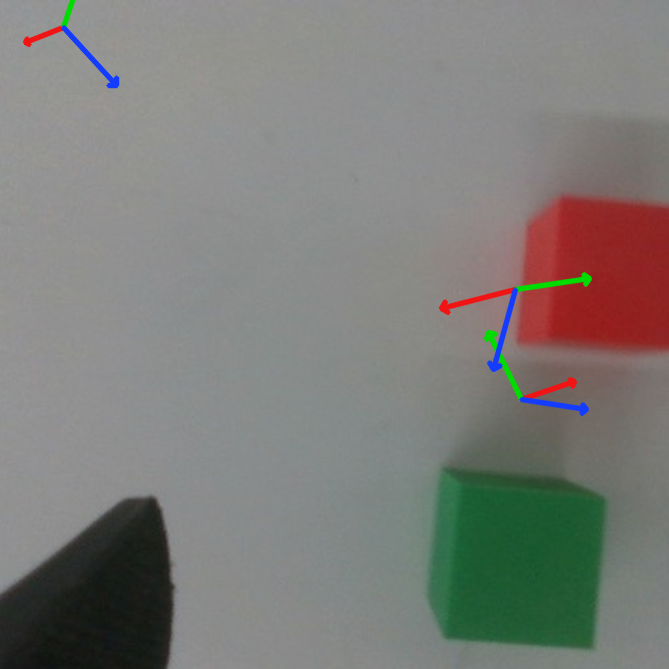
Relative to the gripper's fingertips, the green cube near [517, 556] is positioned 32 mm right, 92 mm down and 127 mm forward.
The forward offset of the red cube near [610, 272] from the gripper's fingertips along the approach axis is 170 mm.
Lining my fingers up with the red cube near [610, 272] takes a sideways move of 65 mm right.
